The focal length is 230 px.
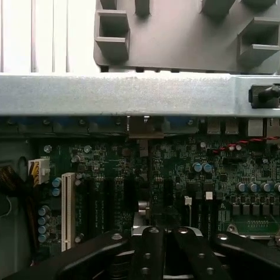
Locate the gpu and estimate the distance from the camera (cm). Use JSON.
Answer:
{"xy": [141, 175], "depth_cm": 24.1}

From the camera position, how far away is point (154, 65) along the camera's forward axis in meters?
0.26

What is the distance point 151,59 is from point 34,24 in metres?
0.14

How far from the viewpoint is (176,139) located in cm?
24.0

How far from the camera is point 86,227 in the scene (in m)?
0.24

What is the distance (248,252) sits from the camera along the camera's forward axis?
0.09 metres

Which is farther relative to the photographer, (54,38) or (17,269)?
(54,38)

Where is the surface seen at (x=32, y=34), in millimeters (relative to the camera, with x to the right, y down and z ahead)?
(-120, -119, 264)

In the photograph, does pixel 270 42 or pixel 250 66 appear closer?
pixel 270 42

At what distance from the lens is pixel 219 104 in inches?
3.53

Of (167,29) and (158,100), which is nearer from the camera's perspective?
(158,100)

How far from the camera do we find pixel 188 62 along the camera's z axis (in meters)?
0.26

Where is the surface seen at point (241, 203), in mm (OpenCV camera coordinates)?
(108, 68, 236)

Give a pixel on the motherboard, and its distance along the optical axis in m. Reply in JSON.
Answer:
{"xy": [227, 175], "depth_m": 0.237}

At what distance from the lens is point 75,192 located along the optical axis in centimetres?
24.2

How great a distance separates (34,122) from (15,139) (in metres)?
0.10

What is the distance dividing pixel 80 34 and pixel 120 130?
0.18 m

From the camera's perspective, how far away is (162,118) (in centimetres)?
12.9

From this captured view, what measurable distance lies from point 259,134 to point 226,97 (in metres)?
0.14
